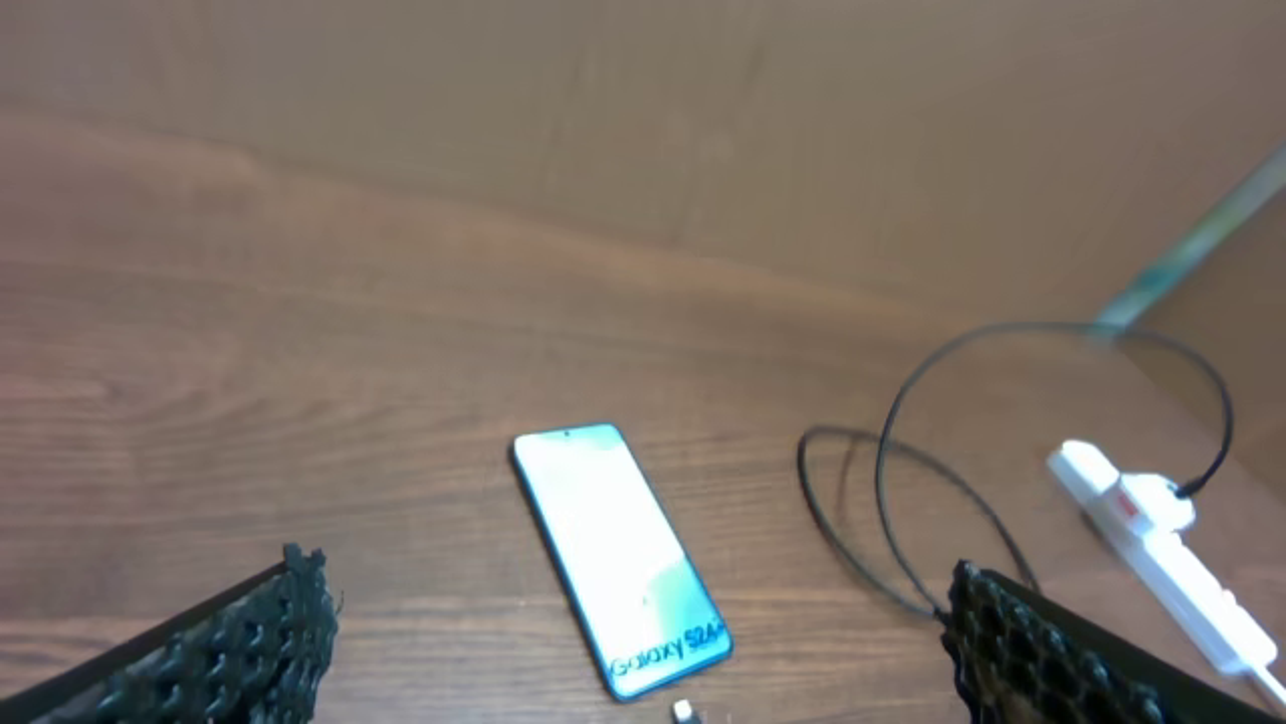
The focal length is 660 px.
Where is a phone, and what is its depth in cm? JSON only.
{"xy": [650, 616], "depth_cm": 33.9}
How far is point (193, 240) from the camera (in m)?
0.419
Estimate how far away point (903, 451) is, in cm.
55.0
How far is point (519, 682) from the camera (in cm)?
29.8
